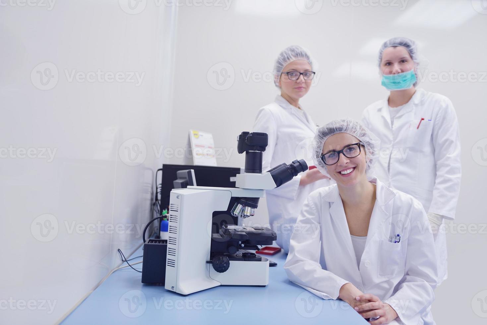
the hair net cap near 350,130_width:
0.24 m
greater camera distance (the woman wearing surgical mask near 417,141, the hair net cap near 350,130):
the woman wearing surgical mask
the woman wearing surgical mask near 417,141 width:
0.36 m
